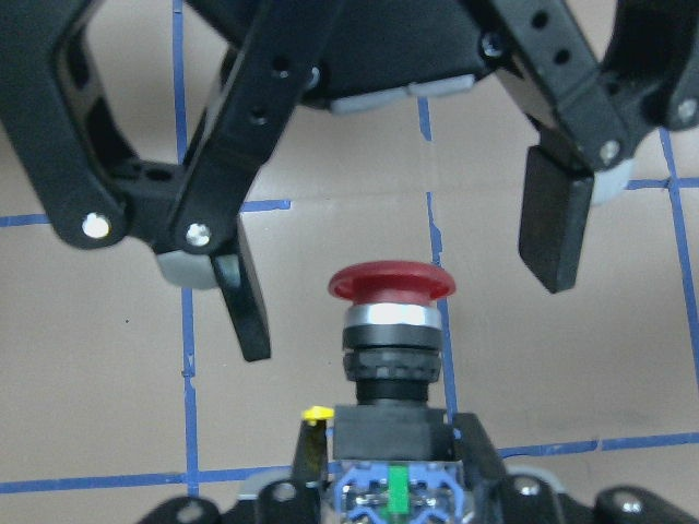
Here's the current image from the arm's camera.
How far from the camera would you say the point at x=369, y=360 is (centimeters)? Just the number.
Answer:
13.9
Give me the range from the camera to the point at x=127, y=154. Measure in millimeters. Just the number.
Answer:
127
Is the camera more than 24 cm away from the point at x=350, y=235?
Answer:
yes
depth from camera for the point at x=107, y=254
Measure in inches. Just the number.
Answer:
19.0
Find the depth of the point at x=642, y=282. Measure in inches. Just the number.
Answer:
19.1
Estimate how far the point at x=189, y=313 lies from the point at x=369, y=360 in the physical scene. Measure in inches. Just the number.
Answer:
14.7
